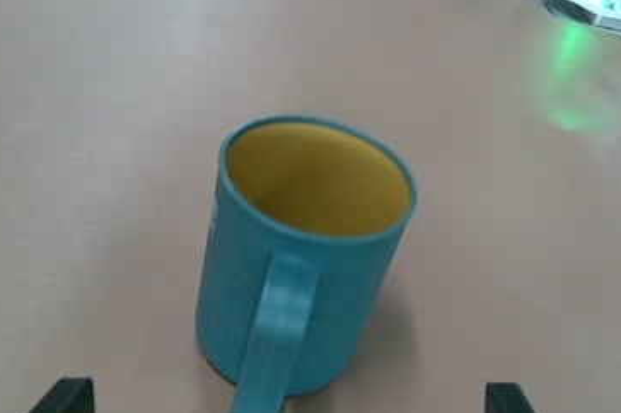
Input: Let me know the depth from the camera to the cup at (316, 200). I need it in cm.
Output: It's 30.7 cm away.
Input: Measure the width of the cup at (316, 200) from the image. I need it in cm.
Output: 7.2 cm
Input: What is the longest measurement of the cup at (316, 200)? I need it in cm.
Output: 12.0 cm end to end.
